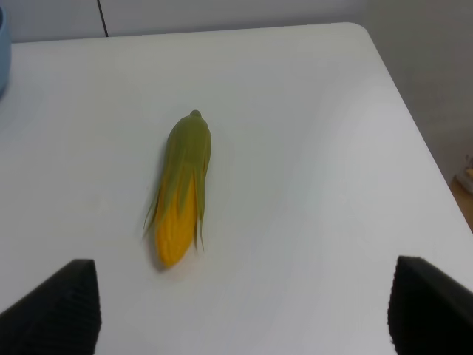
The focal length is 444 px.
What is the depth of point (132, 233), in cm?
44.7
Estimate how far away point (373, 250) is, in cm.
43.1
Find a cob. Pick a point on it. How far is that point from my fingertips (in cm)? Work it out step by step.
Where the fingertips would meet: pixel (252, 294), depth ≈ 12.0 cm
Cob: pixel (181, 188), depth ≈ 43.0 cm
Forward = object depth - fingertip depth = 43.0 - 12.0 = 31.0 cm
Right of the fingertips ≈ -5.6 cm
Down from the fingertips ≈ -2.2 cm
Total distance = sqrt(forward^2 + right^2 + down^2) = sqrt(31.0^2 + (-5.6)^2 + (-2.2)^2) = 31.6 cm
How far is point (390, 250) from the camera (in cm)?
43.0
